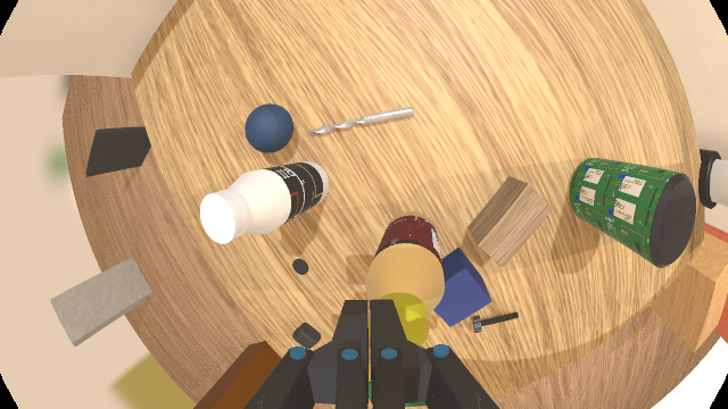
which one is more distant the block at (509, 219) or the bolt at (491, 320)
bolt

Find the distance between the cube at (461, 289) and the ball at (269, 127). Give it in meters.
0.211

Are the camera and the coin at (300, 266) separated by more than 0.4 metres?
Nope.

Estimate the distance between the camera and the surface at (596, 194). Give it in meters.
0.141

